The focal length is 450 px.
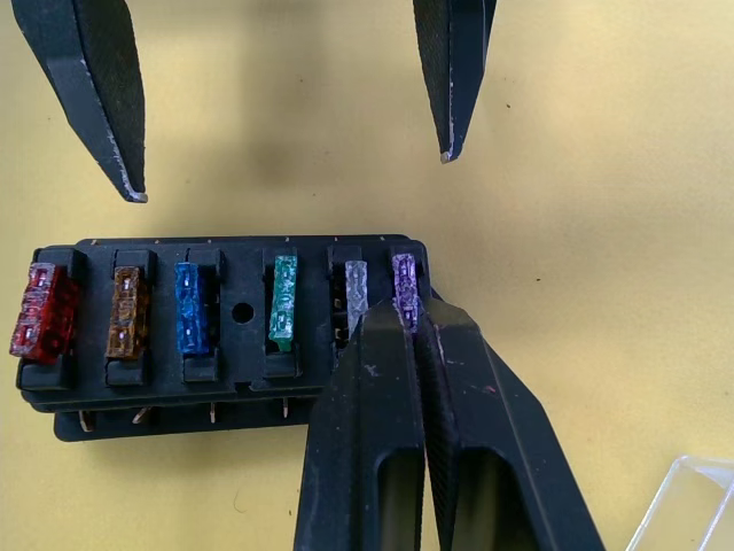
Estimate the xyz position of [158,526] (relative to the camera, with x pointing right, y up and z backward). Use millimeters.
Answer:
(-51, -62, -110)

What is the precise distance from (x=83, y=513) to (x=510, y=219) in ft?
0.459

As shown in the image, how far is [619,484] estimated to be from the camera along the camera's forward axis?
11.6cm

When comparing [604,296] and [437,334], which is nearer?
[437,334]

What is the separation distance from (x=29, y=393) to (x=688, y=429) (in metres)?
0.160

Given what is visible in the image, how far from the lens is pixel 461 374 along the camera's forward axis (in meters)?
0.068

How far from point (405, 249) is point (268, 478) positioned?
2.65 inches

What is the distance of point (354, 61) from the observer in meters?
0.157

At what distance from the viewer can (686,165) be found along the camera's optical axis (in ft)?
0.496

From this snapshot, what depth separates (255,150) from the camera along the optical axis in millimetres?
145

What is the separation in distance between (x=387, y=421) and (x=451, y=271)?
0.262 ft

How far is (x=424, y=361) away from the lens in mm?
80

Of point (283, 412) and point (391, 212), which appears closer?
point (283, 412)

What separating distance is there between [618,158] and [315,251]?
0.109 m

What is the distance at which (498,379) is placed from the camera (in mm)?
69

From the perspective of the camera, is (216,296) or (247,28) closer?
(216,296)

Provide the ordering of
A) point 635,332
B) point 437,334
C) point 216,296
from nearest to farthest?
1. point 437,334
2. point 216,296
3. point 635,332

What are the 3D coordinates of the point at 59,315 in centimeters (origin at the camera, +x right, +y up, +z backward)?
(-6.4, -0.9, -9.4)

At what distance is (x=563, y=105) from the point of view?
15.6 centimetres

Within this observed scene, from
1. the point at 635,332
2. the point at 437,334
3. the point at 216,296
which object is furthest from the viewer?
the point at 635,332

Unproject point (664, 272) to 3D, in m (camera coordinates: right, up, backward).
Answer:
(0.091, 0.000, -0.138)

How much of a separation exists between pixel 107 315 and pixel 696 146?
0.186 meters

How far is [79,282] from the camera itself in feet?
0.328
